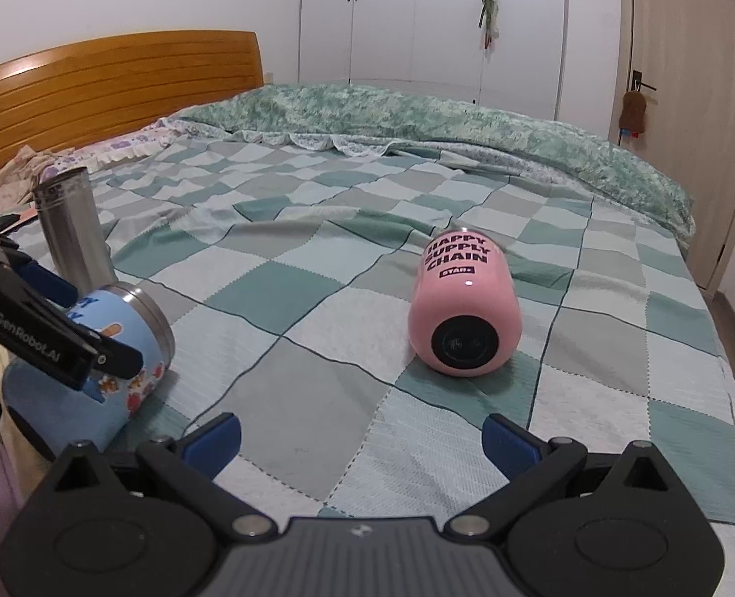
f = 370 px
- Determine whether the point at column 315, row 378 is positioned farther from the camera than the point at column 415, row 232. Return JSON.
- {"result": false}
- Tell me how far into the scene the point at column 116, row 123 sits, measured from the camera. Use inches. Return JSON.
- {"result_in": 47.3}
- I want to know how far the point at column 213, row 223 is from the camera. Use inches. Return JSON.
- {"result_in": 18.4}
